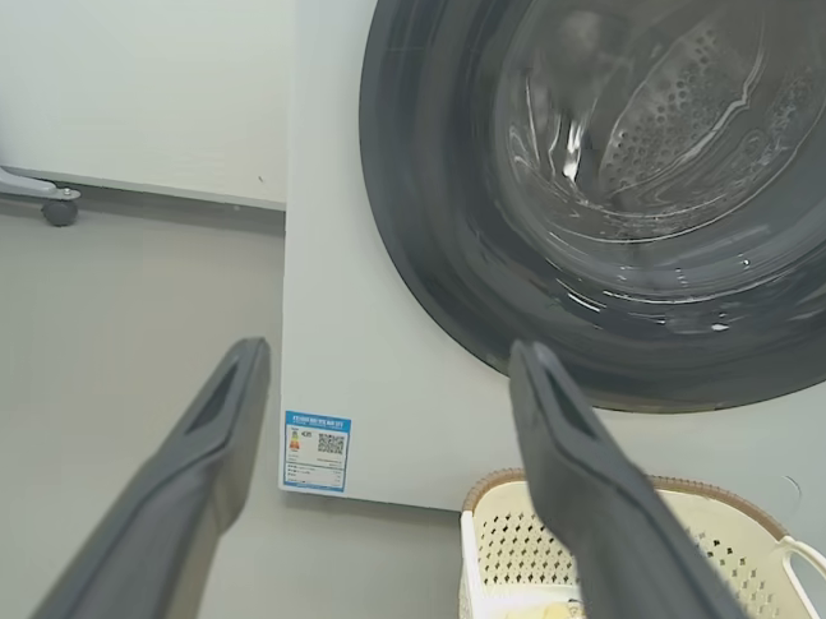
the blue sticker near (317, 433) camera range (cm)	61.4
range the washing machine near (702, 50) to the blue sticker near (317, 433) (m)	0.469
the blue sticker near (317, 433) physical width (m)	0.064
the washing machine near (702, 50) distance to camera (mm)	469
